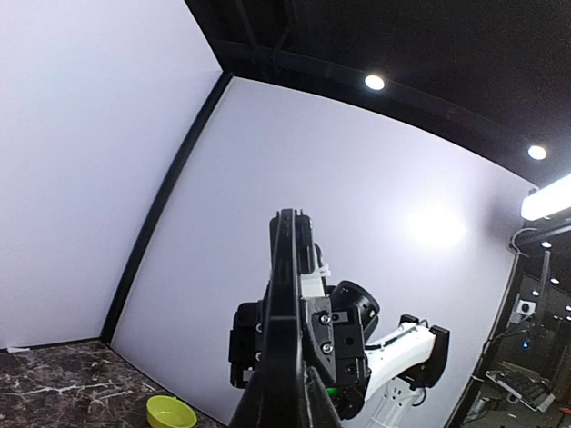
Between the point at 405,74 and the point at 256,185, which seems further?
the point at 405,74

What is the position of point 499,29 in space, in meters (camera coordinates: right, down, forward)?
(1.464, -1.251, 1.518)

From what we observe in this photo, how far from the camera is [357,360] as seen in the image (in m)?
0.205

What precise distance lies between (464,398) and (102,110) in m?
1.111

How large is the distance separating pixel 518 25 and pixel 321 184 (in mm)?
1955

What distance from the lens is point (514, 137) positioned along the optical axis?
2234mm

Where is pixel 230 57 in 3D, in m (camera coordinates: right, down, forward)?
(-0.574, -1.657, 2.994)

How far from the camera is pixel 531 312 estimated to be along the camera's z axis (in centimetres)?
60.4

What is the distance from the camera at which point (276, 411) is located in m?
0.062

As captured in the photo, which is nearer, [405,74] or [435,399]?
[435,399]

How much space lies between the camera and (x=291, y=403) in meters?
0.062

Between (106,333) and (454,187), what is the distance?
1106mm

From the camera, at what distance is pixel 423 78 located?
2305 mm

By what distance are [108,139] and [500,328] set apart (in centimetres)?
106.8

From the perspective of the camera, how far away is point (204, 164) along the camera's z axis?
911 mm

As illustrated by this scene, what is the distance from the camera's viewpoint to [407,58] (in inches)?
86.90

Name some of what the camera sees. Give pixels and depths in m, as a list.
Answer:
- green bowl (171,414): 0.570 m
